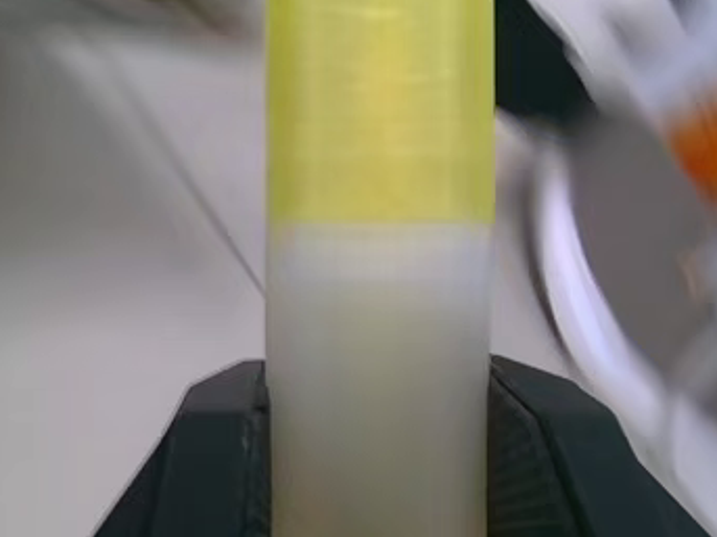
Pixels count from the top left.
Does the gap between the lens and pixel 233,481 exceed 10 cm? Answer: no
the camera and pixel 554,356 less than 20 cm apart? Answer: no
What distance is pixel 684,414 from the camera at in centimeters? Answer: 37.1
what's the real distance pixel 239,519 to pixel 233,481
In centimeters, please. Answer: 0.5
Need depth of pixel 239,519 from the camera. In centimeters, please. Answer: 6.4
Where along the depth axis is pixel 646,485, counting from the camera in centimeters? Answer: 6.9
